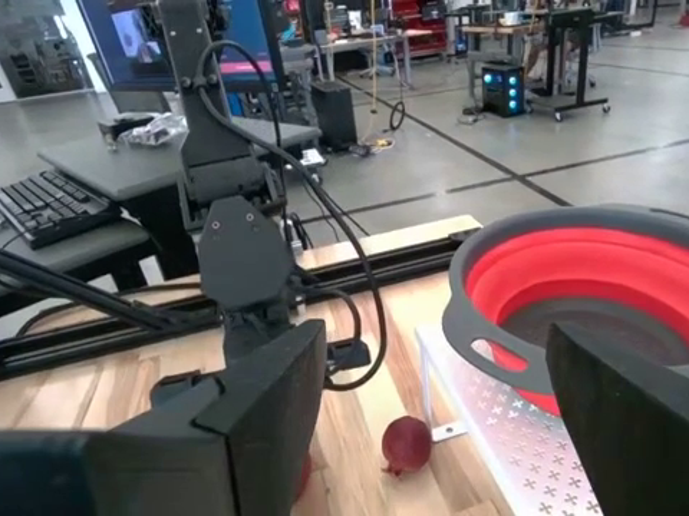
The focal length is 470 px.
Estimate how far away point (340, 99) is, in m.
3.996
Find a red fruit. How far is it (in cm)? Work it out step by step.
Location: (408, 435)
Edges: (406, 416), (406, 472)
Size in the image = 472 - 416 = 56 px
True size ≈ 4.8 cm
Distance = focal length × true size / size in the image = 470 × 4.8 / 56 = 40.3 cm
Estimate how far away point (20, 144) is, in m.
4.415
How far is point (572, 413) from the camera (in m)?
0.093
